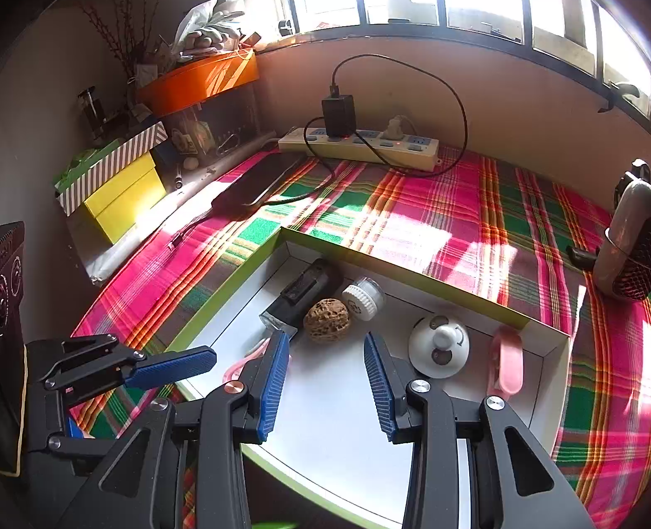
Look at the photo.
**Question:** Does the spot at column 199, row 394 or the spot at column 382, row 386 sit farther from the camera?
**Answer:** The spot at column 199, row 394

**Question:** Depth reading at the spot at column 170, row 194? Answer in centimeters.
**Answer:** Around 39.3 cm

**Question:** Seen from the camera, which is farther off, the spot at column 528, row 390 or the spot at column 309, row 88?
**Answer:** The spot at column 309, row 88

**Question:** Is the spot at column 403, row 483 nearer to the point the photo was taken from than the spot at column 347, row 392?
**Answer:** Yep

